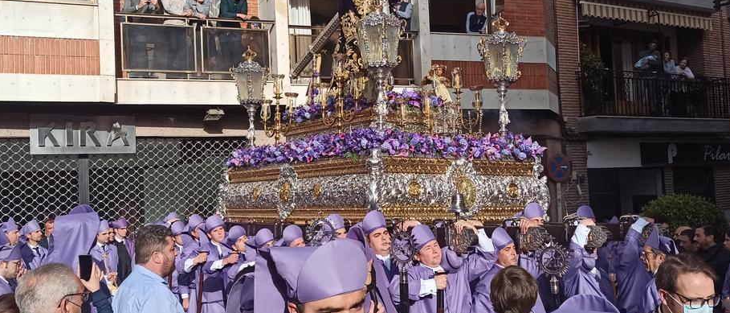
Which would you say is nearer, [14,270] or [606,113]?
[14,270]

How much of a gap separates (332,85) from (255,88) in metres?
1.82

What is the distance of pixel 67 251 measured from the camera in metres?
7.57

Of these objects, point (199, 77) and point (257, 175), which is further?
point (199, 77)

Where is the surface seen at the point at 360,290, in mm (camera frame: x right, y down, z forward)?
(-20, 543, 3343)

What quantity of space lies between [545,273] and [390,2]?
5591 millimetres

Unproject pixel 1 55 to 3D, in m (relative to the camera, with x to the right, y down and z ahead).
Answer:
(-5.86, -1.62, 13.19)

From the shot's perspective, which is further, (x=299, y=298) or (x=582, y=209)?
(x=582, y=209)

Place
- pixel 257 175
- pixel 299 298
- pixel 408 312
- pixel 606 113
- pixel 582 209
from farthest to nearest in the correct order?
pixel 606 113 → pixel 257 175 → pixel 582 209 → pixel 408 312 → pixel 299 298

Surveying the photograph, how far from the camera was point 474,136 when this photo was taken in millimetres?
10614

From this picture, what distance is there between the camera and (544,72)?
17129 millimetres

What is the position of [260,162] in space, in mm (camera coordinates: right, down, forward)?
(-1487, 80, 11714)

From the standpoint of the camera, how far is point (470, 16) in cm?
1686

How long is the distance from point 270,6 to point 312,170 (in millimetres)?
5952

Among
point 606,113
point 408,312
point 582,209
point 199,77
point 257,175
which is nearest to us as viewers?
point 408,312

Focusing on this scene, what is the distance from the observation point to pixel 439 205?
31.1ft

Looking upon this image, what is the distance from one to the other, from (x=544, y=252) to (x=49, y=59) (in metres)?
10.2

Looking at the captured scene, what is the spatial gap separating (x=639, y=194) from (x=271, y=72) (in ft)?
34.3

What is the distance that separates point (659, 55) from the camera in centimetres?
2084

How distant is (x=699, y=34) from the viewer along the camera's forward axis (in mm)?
21523

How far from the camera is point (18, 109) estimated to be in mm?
13846

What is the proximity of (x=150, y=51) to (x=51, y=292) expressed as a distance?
36.8 ft

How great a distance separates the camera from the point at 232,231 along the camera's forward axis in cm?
914
